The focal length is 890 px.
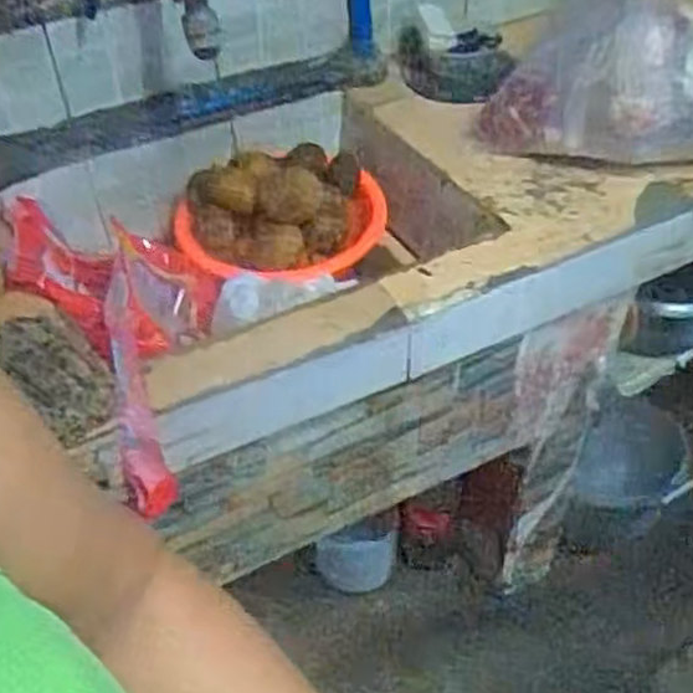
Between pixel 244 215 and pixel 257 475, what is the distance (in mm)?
332

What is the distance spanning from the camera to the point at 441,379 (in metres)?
1.06

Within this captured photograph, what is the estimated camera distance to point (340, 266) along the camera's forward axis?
1.11 m

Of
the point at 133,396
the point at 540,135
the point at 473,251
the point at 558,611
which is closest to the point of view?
the point at 133,396

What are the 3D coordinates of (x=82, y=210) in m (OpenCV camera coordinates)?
(-0.341, -0.174, 1.187)

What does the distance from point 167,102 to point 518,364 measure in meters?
0.58

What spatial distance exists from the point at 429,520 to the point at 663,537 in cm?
42.0

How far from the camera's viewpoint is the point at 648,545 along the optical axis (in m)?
1.52

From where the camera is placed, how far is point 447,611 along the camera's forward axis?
1.51 m

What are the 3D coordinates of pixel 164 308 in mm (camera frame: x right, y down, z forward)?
(-211, -43, 1055)

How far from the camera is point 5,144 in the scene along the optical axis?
1154 mm

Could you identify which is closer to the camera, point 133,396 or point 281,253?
point 133,396

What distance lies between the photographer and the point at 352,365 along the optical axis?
3.113 feet

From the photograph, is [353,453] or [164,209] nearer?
[353,453]

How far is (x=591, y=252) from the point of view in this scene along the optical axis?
1.02m

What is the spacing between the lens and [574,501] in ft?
5.01

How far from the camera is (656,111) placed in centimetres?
106.6

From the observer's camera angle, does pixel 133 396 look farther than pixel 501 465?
No

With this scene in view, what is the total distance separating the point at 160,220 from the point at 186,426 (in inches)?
16.49

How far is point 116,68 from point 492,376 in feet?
2.04

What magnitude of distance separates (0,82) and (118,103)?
145 mm

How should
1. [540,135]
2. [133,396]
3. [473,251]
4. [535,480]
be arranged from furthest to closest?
[535,480] → [540,135] → [473,251] → [133,396]

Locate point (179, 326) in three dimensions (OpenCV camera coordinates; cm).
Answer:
(-19.2, -2.2, 104.1)
